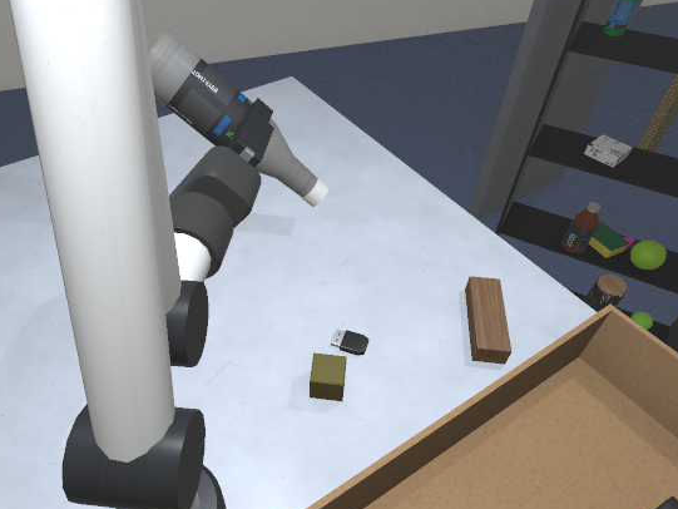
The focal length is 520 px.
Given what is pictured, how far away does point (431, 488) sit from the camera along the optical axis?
0.42 meters

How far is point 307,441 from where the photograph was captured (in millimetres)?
448

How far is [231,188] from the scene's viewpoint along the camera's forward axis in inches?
16.57

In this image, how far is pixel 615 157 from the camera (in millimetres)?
1382

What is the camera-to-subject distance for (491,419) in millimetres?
472

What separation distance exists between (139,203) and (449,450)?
343 millimetres

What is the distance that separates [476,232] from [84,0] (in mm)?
534

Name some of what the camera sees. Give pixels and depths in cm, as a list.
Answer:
- cube [327,376]: 46.0 cm
- plug [350,341]: 51.7 cm
- bottle [222,112]: 52.1 cm

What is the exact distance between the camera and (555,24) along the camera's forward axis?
5.301 ft

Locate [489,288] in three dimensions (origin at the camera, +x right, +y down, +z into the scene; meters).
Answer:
(0.154, 0.037, 0.557)

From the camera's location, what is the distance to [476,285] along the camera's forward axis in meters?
0.56

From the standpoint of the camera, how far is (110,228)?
222mm

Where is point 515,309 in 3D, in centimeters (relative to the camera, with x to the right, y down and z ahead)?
(18.4, 5.8, 56.8)
